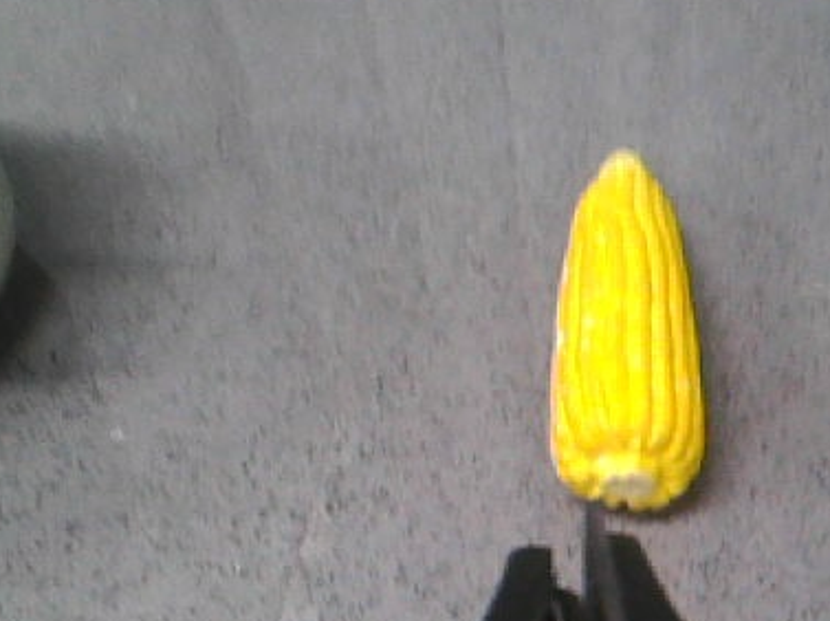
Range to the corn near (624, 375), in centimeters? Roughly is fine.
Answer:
Close to 35 centimeters.
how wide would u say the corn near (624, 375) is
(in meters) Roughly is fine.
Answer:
I'd say 0.05 meters.
